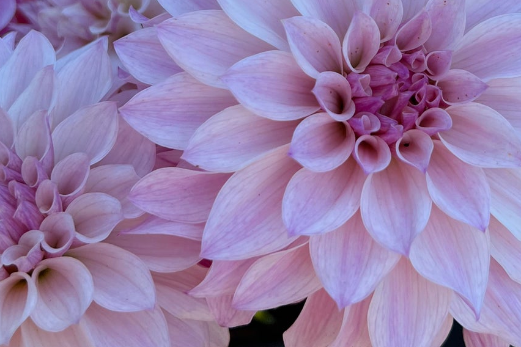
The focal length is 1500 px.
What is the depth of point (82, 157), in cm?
40.9
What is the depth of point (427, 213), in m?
0.390
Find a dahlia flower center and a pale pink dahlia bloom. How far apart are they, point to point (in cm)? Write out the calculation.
Dahlia flower center: at (394, 94), depth ≈ 41.2 cm
Pale pink dahlia bloom: at (382, 115), depth ≈ 41.4 cm
Offset in the image plane ≈ 0.7 cm
Depth offset = 41.4 − 41.2 = 0.2 cm
Distance = √(offset in the image plane² + depth offset²) = √(0.7² + 0.2²) = 0.7 cm
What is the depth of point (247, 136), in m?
0.397
